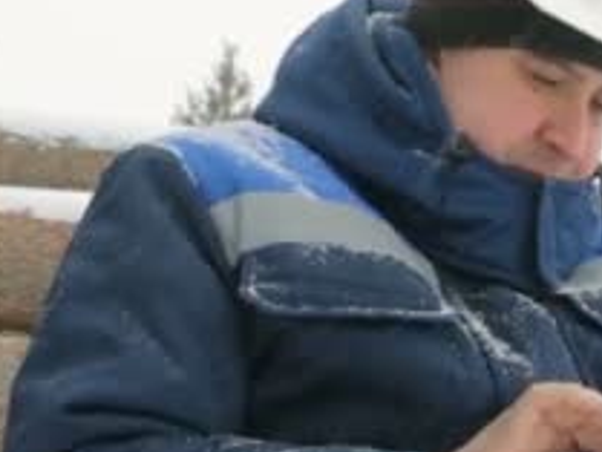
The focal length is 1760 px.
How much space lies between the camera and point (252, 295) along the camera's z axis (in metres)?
1.93

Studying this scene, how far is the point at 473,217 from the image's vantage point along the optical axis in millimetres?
2080

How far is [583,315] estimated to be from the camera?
7.03 feet

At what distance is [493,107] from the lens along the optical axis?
2.10 meters

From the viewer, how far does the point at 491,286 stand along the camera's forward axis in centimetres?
211

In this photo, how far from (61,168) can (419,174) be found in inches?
101

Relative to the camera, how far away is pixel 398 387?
1973 mm

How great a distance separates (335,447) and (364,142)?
426 mm

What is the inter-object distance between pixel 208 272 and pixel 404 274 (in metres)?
0.23

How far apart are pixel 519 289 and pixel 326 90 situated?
341 mm

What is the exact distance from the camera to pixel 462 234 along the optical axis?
2.09m

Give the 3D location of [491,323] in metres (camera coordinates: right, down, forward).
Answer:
(0.23, 0.12, 2.07)

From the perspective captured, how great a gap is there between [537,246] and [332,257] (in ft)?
0.95

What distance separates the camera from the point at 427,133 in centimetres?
207

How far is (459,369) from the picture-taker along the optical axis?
1987 millimetres

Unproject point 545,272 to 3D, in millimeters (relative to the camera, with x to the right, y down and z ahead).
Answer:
(298, 56, 2125)

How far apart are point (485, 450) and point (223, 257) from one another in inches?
17.1

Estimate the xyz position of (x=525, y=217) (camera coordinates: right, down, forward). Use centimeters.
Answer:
(27, -1, 212)
